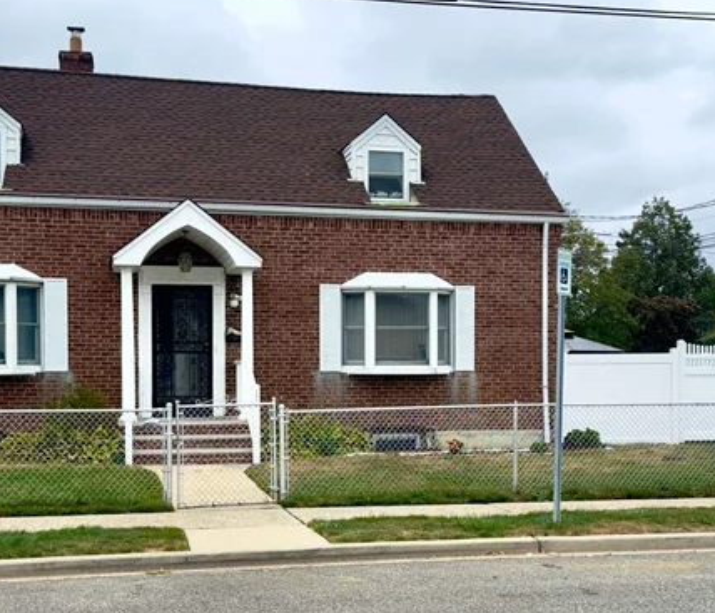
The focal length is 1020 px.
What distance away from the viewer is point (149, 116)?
18670 millimetres

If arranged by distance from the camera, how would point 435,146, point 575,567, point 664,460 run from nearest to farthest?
1. point 575,567
2. point 664,460
3. point 435,146

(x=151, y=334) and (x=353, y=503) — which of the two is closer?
(x=353, y=503)

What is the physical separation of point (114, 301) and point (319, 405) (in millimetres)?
3913

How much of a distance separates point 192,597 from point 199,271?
9793 millimetres

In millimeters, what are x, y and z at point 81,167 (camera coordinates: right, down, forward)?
(-4687, -2350, 17055)

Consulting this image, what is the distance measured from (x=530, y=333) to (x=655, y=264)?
51059 millimetres

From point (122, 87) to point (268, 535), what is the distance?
11.8m

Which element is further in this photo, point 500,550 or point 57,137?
point 57,137

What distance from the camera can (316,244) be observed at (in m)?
17.6

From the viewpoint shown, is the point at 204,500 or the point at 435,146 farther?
the point at 435,146

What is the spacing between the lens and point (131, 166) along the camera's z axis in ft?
57.0

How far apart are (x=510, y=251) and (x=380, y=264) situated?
244 centimetres

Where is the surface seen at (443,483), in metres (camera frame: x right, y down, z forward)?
(1.07, 2.20, 12.77)

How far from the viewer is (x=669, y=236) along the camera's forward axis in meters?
66.8

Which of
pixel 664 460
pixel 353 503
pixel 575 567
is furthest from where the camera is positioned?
pixel 664 460

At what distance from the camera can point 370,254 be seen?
1779 cm

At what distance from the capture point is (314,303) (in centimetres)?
1759

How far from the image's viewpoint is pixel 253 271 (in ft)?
55.7

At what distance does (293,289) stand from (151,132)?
3.97 meters

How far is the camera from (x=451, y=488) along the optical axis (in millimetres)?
12338

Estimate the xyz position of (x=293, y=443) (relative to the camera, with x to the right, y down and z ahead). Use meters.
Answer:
(-1.01, 2.14, 16.00)

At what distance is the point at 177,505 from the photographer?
36.9 ft
